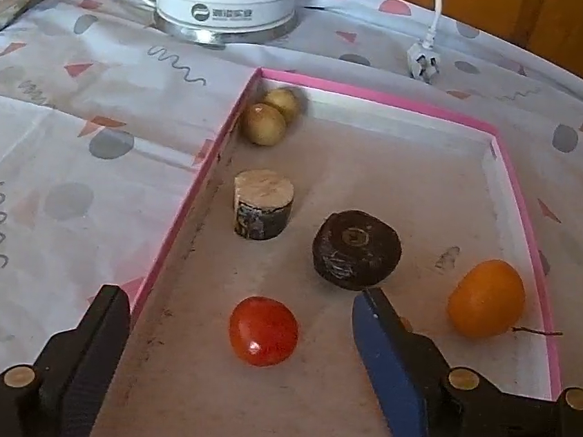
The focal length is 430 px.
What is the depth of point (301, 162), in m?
0.266
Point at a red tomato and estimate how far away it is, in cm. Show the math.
Position in the image: (260, 326)
Edges: (228, 331), (298, 331)
Size in the image = 298 - 228 = 70 px
Actual size ≈ 2.8 cm
Distance = focal length · actual size / size in the image = 430 · 2.8 / 70 = 17.2 cm
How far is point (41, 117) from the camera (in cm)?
28.9
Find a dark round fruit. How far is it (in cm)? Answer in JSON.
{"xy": [356, 251], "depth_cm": 18.8}
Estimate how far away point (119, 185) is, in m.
0.246
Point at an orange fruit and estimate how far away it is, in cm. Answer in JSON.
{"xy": [486, 301], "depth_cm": 16.2}
